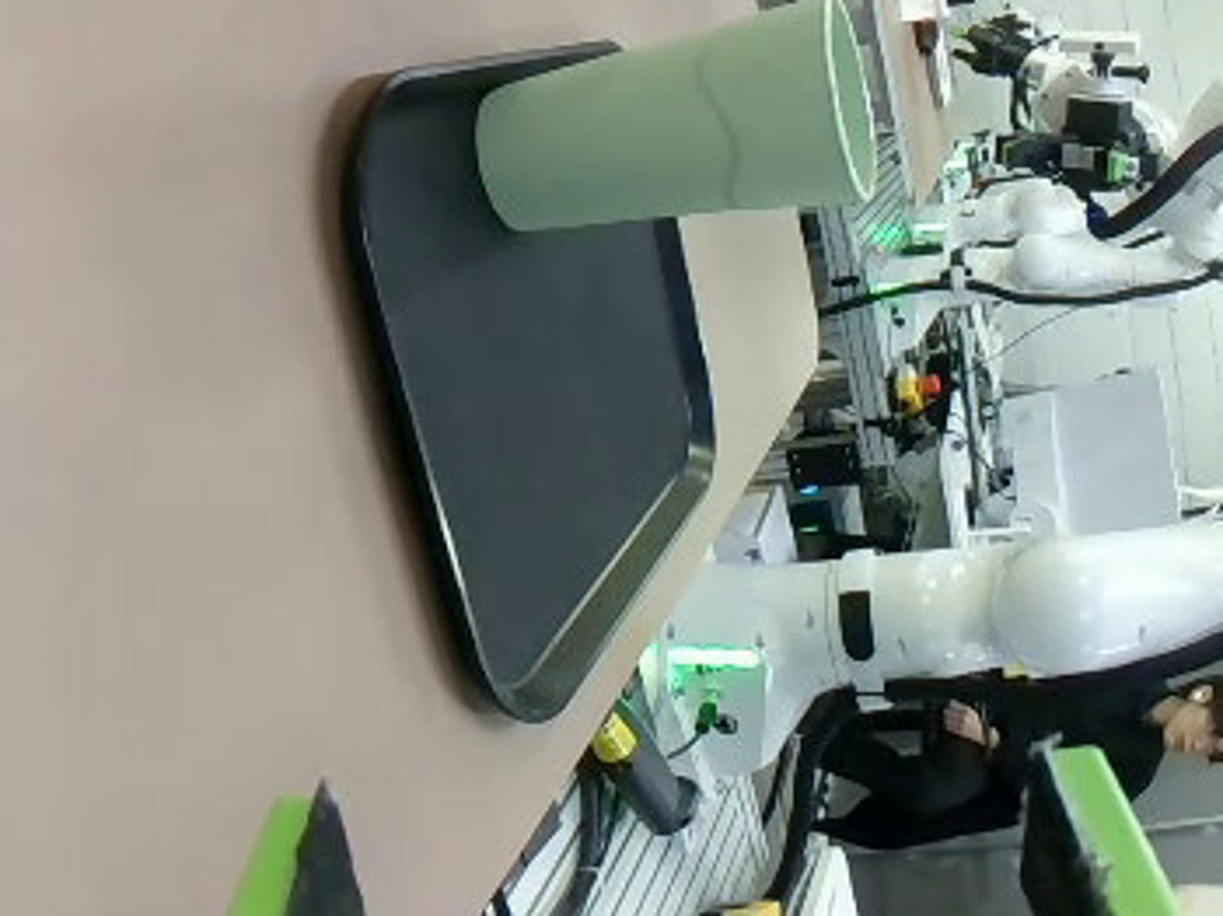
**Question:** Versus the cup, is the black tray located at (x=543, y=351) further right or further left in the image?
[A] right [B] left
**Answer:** B

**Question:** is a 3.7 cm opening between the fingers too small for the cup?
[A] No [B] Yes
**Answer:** B

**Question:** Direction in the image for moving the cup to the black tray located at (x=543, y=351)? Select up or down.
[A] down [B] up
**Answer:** A

